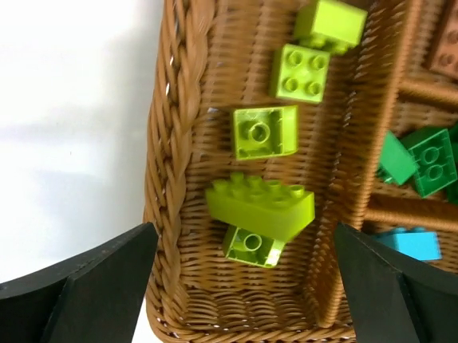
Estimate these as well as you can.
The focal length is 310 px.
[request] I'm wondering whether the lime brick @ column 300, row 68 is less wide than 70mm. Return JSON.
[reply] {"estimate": true}
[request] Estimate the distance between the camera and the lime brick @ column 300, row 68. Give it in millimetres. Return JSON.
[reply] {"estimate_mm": 198}
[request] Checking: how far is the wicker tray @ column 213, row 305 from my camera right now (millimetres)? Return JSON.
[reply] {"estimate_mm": 233}
